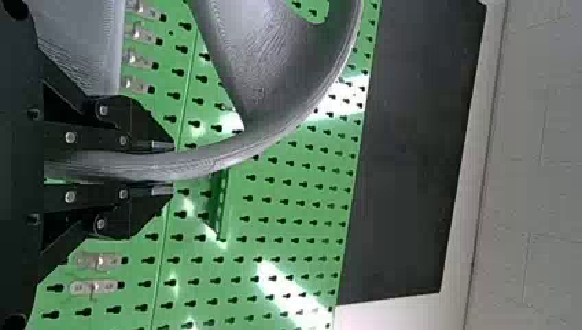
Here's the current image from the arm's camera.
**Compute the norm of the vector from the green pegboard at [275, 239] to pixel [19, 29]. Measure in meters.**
roughly 0.720 meters

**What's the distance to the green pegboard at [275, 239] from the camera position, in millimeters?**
roughly 766 millimeters

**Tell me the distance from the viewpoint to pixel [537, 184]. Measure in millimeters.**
roughly 1189 millimeters

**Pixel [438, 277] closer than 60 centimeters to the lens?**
no

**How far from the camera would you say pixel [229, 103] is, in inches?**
roughly 26.6 inches

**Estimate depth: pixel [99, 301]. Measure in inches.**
roughly 22.6 inches

